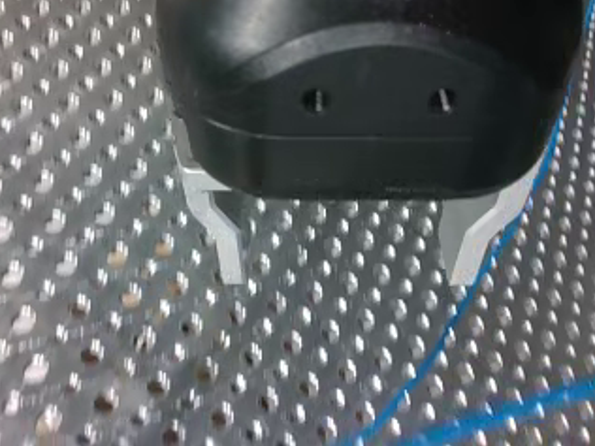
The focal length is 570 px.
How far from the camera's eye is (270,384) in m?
0.24

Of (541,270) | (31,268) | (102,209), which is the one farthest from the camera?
(541,270)

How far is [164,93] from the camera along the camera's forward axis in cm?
29.0

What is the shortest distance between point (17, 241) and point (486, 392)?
0.22 metres

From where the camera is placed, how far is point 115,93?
0.28 m

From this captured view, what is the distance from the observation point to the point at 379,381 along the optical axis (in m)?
0.26

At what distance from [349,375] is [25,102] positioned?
0.623ft

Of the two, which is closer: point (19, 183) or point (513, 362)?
point (19, 183)

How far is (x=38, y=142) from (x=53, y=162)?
11mm

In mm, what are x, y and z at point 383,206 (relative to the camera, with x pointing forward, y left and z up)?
(306, -46, 9)

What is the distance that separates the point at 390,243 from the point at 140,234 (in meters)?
0.12

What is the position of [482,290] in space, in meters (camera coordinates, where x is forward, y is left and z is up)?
(0.303, -0.099, -0.036)

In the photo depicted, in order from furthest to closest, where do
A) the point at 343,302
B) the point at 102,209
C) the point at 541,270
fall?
1. the point at 541,270
2. the point at 343,302
3. the point at 102,209

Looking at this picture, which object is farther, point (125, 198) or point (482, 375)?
point (482, 375)

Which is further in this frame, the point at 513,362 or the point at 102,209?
the point at 513,362

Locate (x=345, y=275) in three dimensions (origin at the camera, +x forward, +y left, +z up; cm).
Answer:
(27.7, -2.3, -2.6)

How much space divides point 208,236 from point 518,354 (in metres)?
0.17

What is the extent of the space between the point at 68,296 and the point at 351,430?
0.424 feet

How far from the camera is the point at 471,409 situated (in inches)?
10.53

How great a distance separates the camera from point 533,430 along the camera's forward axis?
0.27 m

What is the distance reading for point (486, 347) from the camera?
287mm

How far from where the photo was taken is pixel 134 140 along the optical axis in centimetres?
27.1

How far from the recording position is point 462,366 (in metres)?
0.28
